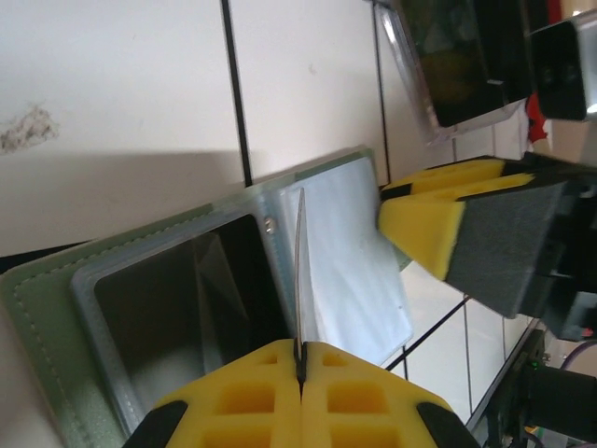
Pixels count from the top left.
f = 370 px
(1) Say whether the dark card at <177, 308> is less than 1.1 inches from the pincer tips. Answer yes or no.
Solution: No.
